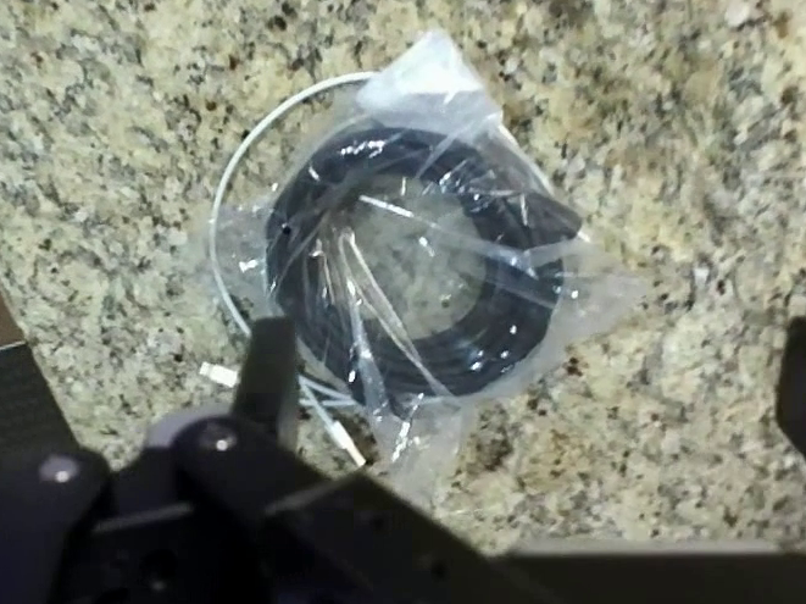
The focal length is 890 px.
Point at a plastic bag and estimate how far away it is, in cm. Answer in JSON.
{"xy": [413, 245], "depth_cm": 41.4}
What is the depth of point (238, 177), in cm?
41.6
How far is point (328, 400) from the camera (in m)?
0.450
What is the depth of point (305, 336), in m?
0.434
